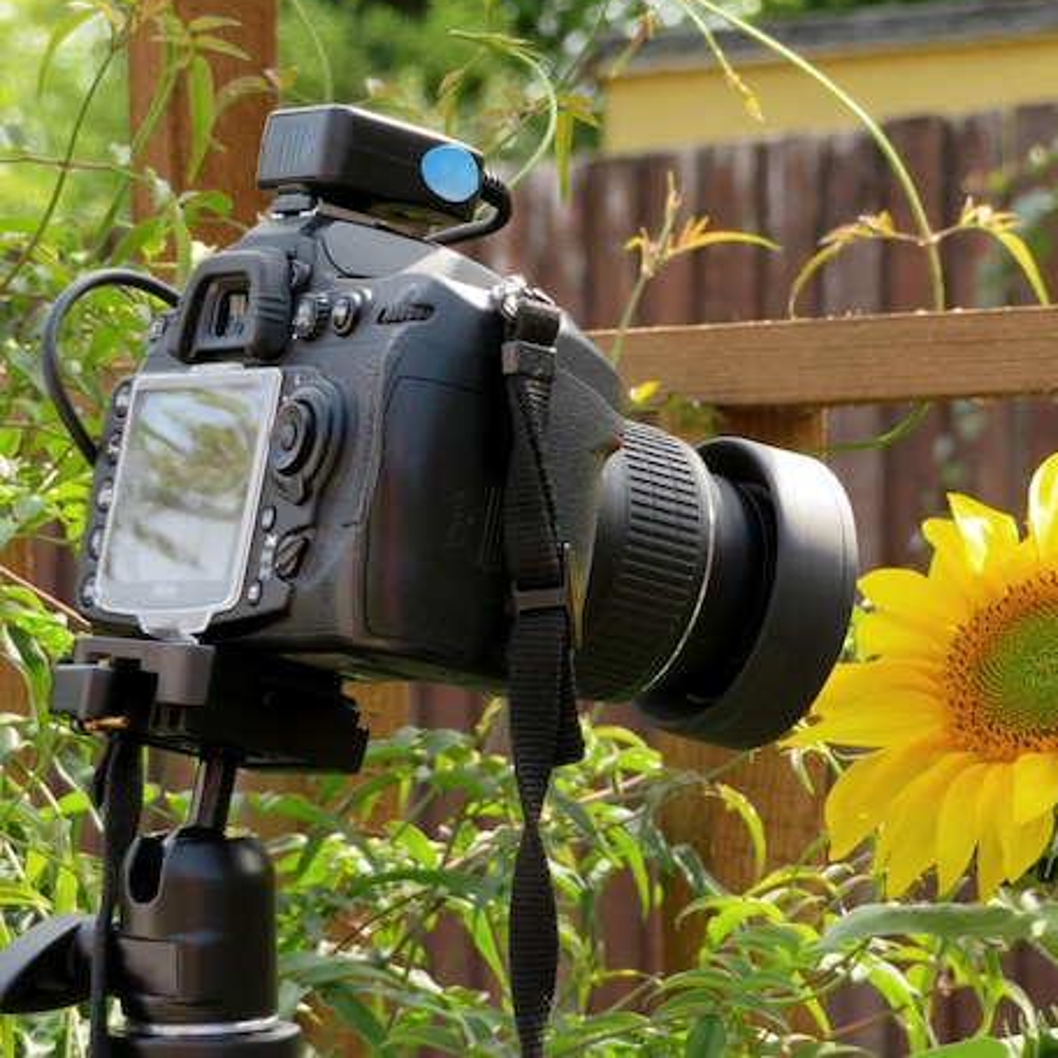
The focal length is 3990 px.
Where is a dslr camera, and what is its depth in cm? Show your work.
Position in the image: (404, 469)
Opposite edges: (154, 337), (836, 650)
Size in the image = √((836 − 154)² + (650 − 337)²) = 750 px
True size ≈ 17.5 cm
Distance from the camera = focal length × true size ÷ size in the image = 3990 × 17.5 ÷ 750 = 93.1 cm
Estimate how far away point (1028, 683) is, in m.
0.95
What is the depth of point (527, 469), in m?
0.91
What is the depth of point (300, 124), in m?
0.94
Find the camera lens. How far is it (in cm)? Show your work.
Position in the image: (715, 585)
Opposite edges: (706, 741), (727, 439)
Size in the image = √((727 − 706)² + (741 − 439)²) = 303 px
True size ≈ 7.8 cm
Distance from the camera = focal length × true size ÷ size in the image = 3990 × 7.8 ÷ 303 = 102.7 cm
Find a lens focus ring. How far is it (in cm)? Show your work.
Position in the image: (646, 564)
Opposite edges: (620, 699), (669, 435)
Size in the image = √((669 − 620)² + (699 − 435)²) = 269 px
True size ≈ 6.7 cm
Distance from the camera = focal length × true size ÷ size in the image = 3990 × 6.7 ÷ 269 = 99.4 cm
